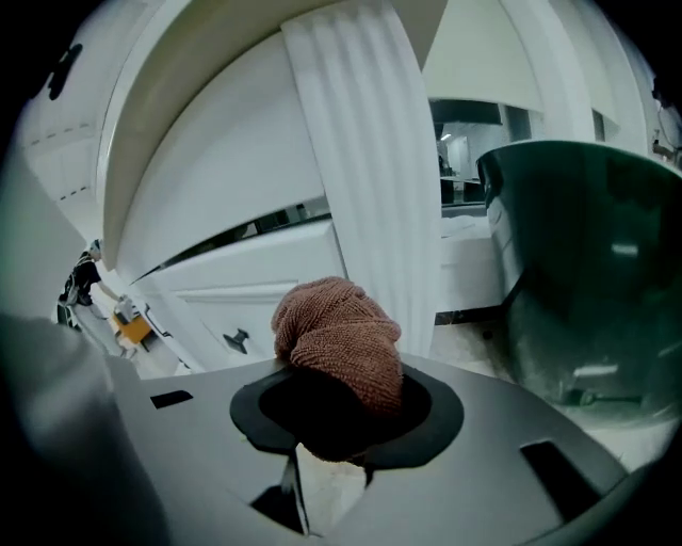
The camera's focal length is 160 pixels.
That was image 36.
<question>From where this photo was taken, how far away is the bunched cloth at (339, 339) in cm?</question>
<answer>7.0 centimeters</answer>
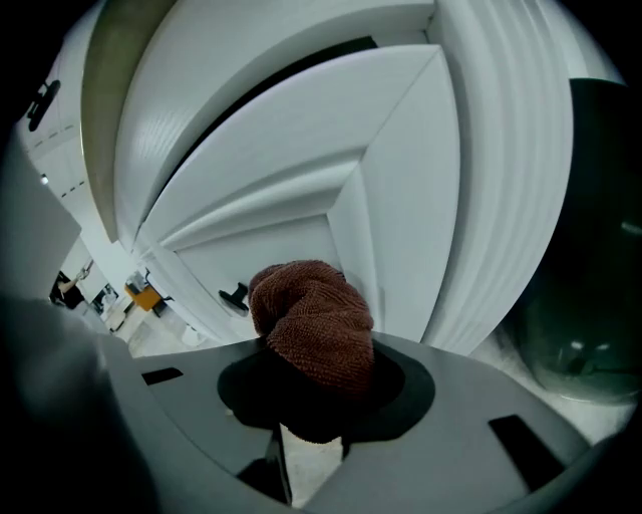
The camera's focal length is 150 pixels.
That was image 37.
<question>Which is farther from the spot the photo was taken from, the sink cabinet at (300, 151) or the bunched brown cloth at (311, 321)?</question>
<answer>The bunched brown cloth</answer>
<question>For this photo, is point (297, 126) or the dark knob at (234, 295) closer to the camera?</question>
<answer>Point (297, 126)</answer>
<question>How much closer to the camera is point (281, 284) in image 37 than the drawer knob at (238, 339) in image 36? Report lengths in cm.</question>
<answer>7.7 centimeters</answer>
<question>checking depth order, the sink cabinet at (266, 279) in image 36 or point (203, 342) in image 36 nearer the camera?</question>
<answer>The sink cabinet at (266, 279) in image 36</answer>
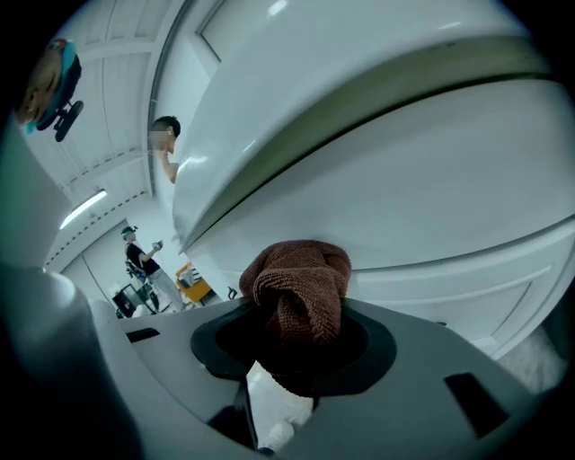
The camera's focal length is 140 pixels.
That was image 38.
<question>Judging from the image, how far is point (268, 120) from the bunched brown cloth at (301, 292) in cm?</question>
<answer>7.9 centimeters</answer>
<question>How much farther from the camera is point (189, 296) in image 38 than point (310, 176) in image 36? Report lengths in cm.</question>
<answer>126.5 centimeters</answer>
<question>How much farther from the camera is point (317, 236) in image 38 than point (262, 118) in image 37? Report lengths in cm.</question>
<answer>6.3 centimeters</answer>
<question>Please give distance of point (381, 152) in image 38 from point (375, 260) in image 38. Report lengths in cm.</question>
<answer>6.9 centimeters</answer>
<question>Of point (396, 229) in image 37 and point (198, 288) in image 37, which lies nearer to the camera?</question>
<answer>Point (396, 229) in image 37</answer>
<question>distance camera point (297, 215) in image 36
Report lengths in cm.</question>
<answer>8.0 centimeters</answer>
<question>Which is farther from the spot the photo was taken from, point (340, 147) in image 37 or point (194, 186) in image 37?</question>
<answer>Point (194, 186) in image 37</answer>
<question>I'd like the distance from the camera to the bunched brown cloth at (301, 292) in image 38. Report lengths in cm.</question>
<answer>7.0 centimeters</answer>
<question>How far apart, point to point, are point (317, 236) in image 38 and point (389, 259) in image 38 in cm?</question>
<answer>5.4 centimeters</answer>
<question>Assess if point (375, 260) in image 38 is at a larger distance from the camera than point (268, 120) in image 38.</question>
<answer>Yes</answer>
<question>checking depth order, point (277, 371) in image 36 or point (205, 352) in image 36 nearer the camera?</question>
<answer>Point (277, 371) in image 36</answer>
